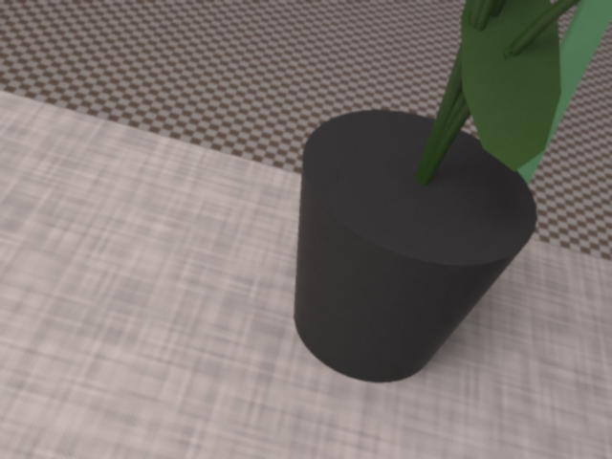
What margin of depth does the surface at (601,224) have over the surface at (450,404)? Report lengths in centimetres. 166.5 cm
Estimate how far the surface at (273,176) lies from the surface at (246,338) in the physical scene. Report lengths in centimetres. 10.2 cm
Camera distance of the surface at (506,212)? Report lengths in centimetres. 28.1 cm
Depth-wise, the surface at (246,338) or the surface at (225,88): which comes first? the surface at (246,338)
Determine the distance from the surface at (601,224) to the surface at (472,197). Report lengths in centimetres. 181.2 cm
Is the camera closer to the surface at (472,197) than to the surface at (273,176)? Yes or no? yes
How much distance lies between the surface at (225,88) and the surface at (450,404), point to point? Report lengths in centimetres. 182.0 cm
